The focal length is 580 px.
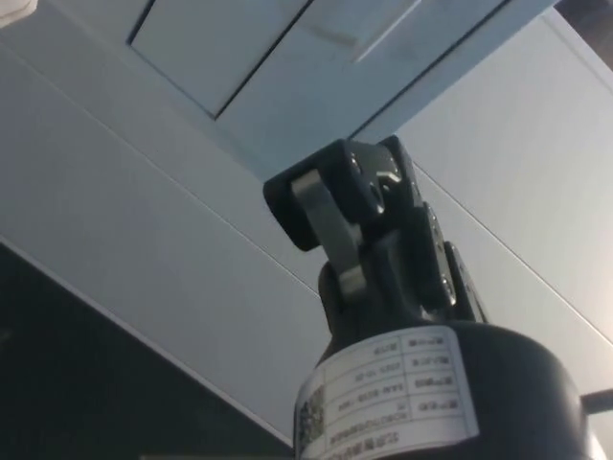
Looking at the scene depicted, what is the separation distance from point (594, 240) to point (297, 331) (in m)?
0.75

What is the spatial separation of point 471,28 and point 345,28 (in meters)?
0.07

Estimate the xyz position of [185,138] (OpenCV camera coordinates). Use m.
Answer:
(-0.283, -0.234, 1.341)

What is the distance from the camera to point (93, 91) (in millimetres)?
1314

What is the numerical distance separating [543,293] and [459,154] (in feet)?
1.39

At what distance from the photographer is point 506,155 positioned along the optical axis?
4.329 feet

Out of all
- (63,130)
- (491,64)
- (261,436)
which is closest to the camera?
(491,64)

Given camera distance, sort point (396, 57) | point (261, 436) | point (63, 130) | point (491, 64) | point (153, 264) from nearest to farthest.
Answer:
point (396, 57) < point (491, 64) < point (63, 130) < point (153, 264) < point (261, 436)

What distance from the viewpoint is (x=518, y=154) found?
4.321 ft

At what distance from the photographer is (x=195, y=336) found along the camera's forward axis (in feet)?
5.06

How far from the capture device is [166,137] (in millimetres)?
1343

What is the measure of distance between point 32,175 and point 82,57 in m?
0.32

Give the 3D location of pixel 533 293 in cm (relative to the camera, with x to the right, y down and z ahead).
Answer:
(55.6, 13.2, 145.1)

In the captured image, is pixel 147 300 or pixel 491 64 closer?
pixel 491 64

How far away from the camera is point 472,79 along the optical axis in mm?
1258

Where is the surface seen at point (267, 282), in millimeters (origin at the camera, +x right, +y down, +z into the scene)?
(-103, 106, 1468)

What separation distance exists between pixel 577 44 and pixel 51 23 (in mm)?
1114

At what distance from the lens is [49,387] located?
133.3 centimetres

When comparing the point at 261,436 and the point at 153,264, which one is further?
the point at 261,436

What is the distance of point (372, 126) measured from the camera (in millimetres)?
377

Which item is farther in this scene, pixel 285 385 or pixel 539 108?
pixel 285 385

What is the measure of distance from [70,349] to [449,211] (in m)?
0.97

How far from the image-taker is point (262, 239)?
1423 millimetres
